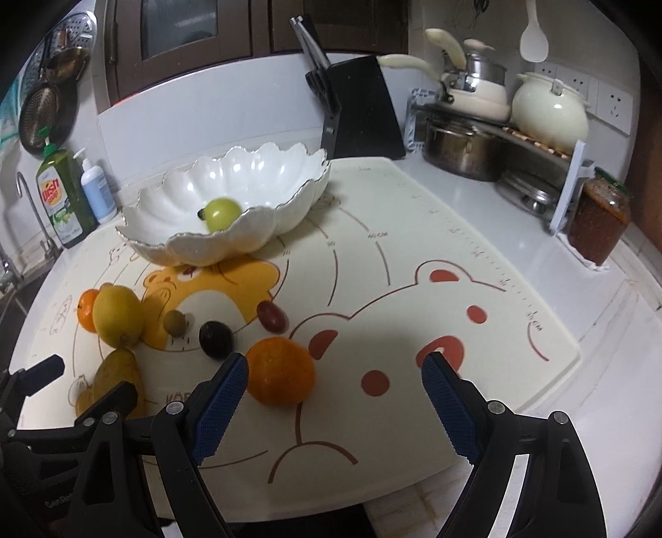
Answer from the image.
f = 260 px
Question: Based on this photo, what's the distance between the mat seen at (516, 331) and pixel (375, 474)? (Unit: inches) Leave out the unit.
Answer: 6.7

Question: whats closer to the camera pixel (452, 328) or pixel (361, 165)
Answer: pixel (452, 328)

